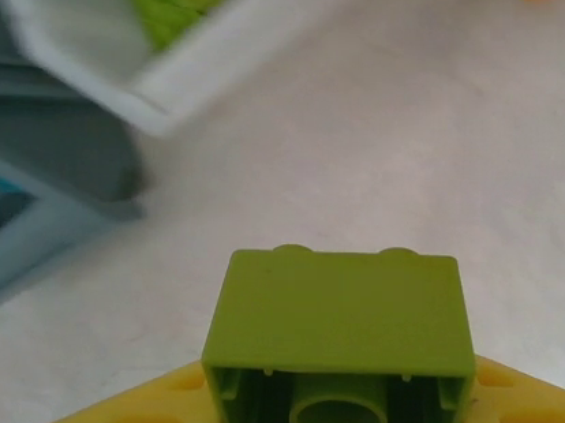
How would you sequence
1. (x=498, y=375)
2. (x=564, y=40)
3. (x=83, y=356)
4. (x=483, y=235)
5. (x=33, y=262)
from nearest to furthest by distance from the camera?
(x=498, y=375)
(x=564, y=40)
(x=483, y=235)
(x=33, y=262)
(x=83, y=356)

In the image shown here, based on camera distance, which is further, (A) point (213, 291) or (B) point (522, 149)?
(A) point (213, 291)

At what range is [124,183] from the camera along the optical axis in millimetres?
289

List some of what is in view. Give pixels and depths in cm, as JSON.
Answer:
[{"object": "lime green lego", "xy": [336, 318], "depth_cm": 7.0}]

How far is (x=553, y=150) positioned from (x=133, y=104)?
0.595 feet

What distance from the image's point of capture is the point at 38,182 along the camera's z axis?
0.779ft

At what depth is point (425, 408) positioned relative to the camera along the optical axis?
7.8 centimetres

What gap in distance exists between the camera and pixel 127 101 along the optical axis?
0.803 ft

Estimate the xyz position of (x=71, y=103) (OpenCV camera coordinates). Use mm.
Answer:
(-105, -55, 275)

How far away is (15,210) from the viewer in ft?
1.194

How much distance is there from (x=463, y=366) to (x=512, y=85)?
17.4cm

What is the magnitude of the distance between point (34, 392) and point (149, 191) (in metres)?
0.182

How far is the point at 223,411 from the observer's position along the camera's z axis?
0.069m

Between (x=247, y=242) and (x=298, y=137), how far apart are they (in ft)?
0.204

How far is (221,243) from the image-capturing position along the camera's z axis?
29.0 centimetres

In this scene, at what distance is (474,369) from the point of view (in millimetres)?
62

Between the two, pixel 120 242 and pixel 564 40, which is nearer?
pixel 564 40

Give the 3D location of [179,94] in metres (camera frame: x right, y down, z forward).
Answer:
(-0.046, -0.053, 0.243)
